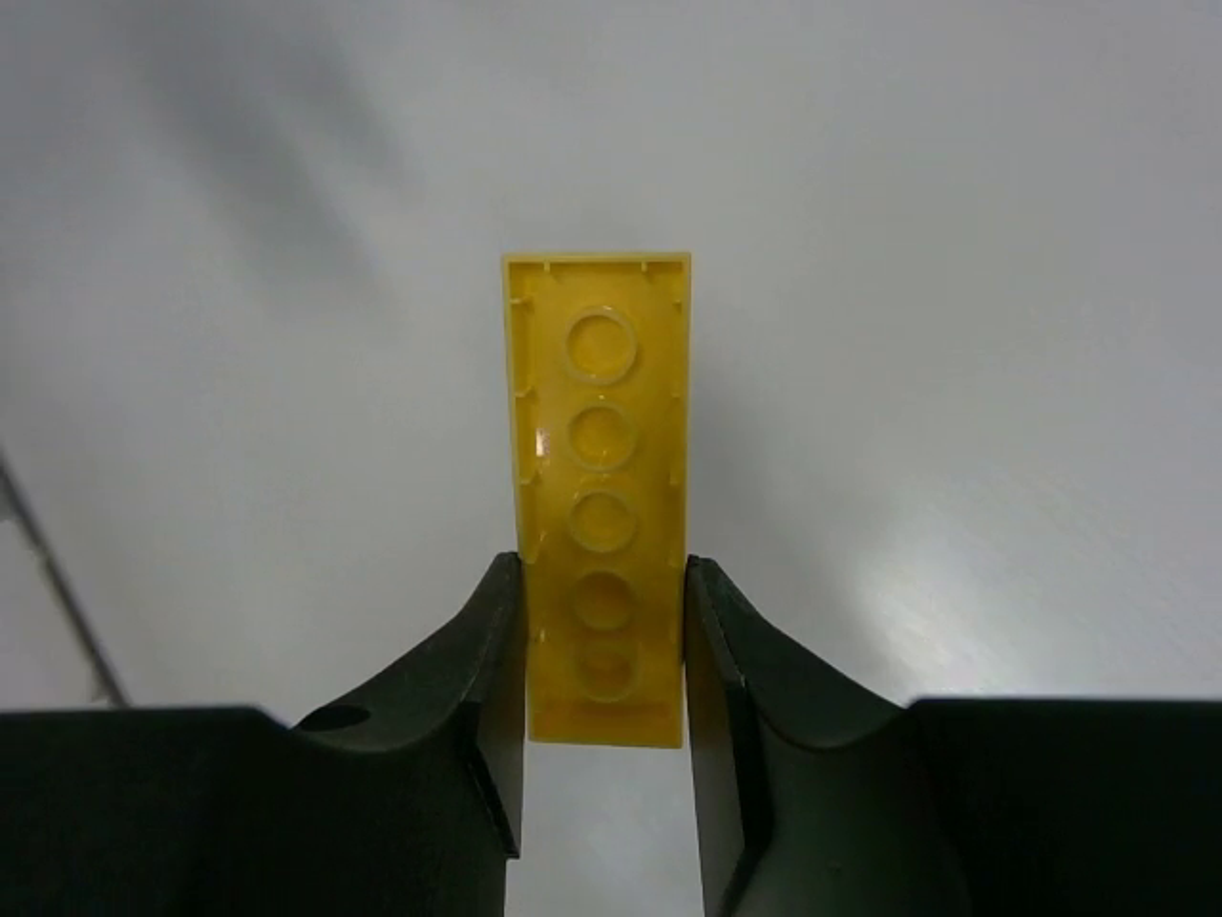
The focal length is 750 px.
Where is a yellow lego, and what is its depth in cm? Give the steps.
Position in the image: (596, 323)
Edge pixels: (596, 255), (596, 742)
Span in pixels = 742 − 255 = 487 px
True span ≈ 9.2 cm
Distance = focal length × true span ÷ span in pixels = 750 × 9.2 ÷ 487 = 14.2 cm
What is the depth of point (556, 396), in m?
0.13
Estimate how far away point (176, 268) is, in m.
0.43
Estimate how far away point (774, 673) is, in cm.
8.9
